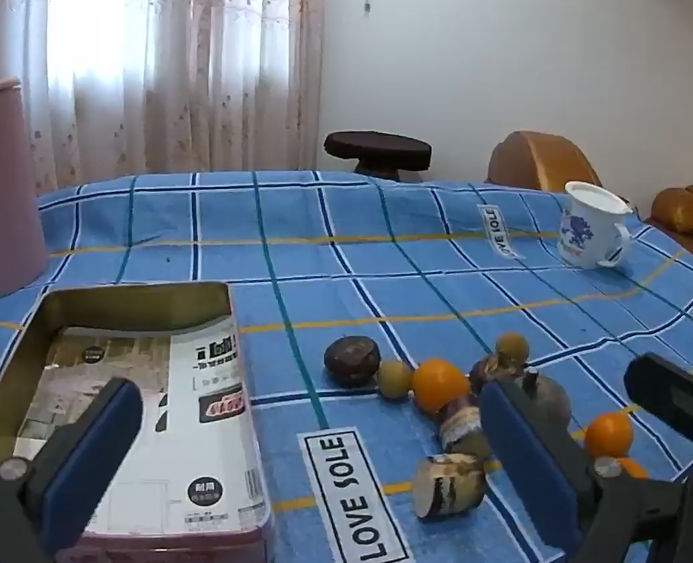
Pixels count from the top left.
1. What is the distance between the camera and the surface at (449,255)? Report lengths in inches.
Looking through the camera, the surface at (449,255) is about 18.8 in away.
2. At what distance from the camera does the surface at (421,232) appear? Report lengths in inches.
In this image, the depth of the surface at (421,232) is roughly 19.9 in.
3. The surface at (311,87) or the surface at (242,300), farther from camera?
As for the surface at (311,87) and the surface at (242,300), the farther away is the surface at (311,87).
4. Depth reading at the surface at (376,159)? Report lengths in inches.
The image puts the surface at (376,159) at a depth of 82.3 in.
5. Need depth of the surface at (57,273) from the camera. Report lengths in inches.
The image puts the surface at (57,273) at a depth of 13.9 in.
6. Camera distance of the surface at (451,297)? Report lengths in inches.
The distance from the camera to the surface at (451,297) is 15.6 in.
